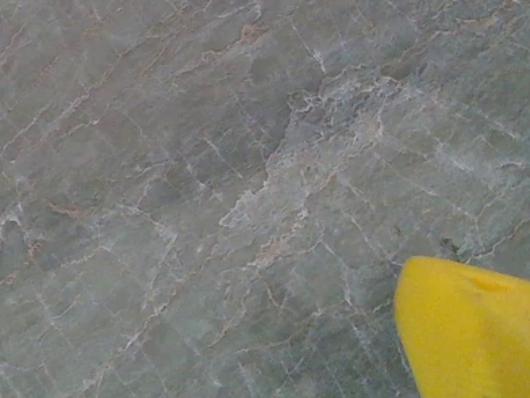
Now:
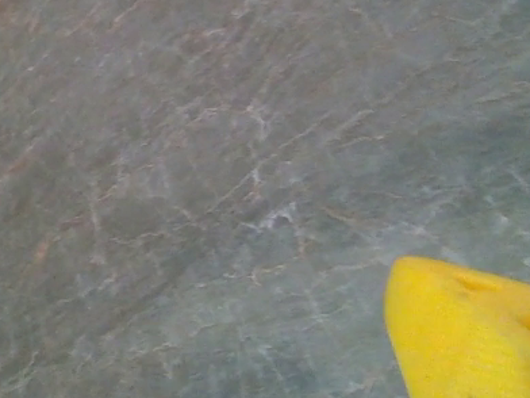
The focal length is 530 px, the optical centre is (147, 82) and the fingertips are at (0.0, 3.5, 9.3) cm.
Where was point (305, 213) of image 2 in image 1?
[32, 213]
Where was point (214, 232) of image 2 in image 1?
out of view
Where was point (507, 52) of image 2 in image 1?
[196, 24]
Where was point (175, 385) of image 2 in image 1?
out of view
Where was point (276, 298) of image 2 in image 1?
[10, 310]
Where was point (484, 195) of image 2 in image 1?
[185, 165]
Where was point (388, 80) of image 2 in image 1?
[100, 63]
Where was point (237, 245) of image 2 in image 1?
out of view
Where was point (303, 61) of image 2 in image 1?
[21, 52]
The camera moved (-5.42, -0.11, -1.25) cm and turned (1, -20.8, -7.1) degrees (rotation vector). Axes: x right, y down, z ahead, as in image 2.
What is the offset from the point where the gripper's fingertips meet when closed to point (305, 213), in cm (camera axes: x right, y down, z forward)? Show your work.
In image 1: (32, 213)
Lens distortion: small
Without the rotation = (32, 213) rotated by (-1, 20.8, 7.1) degrees = (210, 217)
Shift in x = 210 - 305 = -95 px
Pixels from centre = 210 - 147 = 63 px
Depth = (focal length · move right - pixels from centre · move ahead) / shift = (530 · (-5.42) - 63 · (-1.25)) / (-95) = (-2872.6 - (-78.75)) / (-95) = -2793.85 / (-95) = 29.4 cm
Right of the camera = (x - centre x) · depth / focal length = (305 - 147) · 29.4 / 530 = 8.8 cm
Down from the camera = (y - centre y) · depth / focal length = (213 - 82) · 29.4 / 530 = 7.3 cm
From the fingertips = (right, down, depth) - fingertips = (8.8, 7.3, 29.4) - (0.0, 3.5, 9.3) = (8.8, 3.8, 20.1) cm
If I closed now, would that point be between the fingertips? no
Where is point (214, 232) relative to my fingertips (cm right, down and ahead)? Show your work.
In image 1: out of view, so can't triangulate
Depth by eye ≈ 32.3 cm
Right of the camera = (x - centre x) · depth / focal length = (214 - 147) · 32.3 / 530 = 4.1 cm
Down from the camera = (y - centre y) · depth / focal length = (232 - 82) · 32.3 / 530 = 9.1 cm
From the fingertips = (right, down, depth) - fingertips = (4.1, 9.1, 32.3) - (0.0, 3.5, 9.3) = (4.1, 5.6, 23.0) cm
If I closed now, would that point be between the fingertips? no
